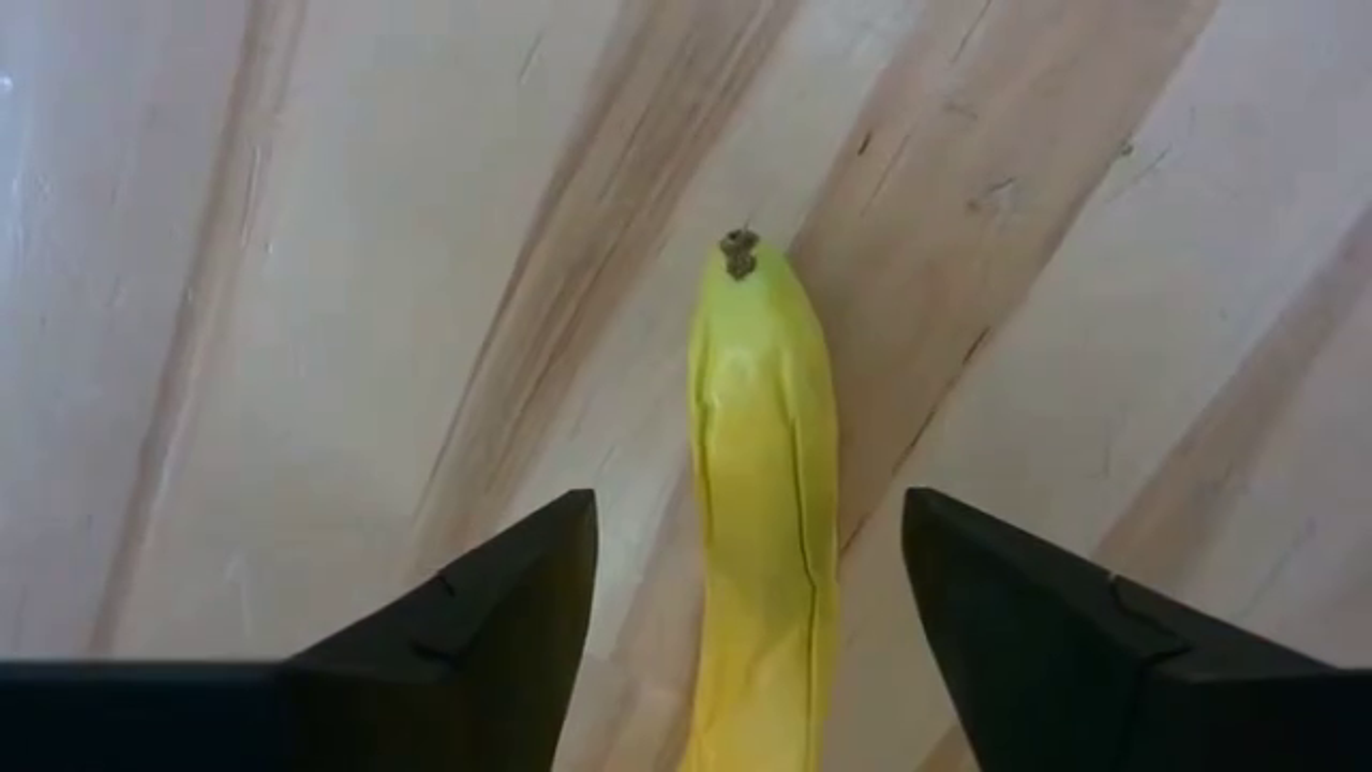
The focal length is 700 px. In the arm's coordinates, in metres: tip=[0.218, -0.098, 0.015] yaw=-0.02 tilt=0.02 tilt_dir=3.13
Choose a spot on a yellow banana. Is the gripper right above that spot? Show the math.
Yellow banana: at (762, 515)
Where the gripper would land: (756, 513)
Error right in the image ~ 0.001 m
Error up in the image ~ 0.000 m
Image right, in the arm's axes = (cos(yaw), sin(yaw)) = (cos(-0.02), sin(-0.02)) = (1.000, -0.020)
Image up, in the arm's axes = (-sin(yaw), cos(yaw)) = (0.020, 1.000)
Move = error right * image right + error up * image up = 0.001 * (1.000, -0.020) + 0.000 * (0.020, 1.000) = (0.001, 0.000) m
Target = tip + move = (0.218, -0.098) + (0.001, 0.000) = (0.219, -0.098) m
Distance to move = sqrt(0.001**2 + 0.000**2) = 0.001 m
Lined up (within 0.02 m)? 0.001 < 0.02, so yes
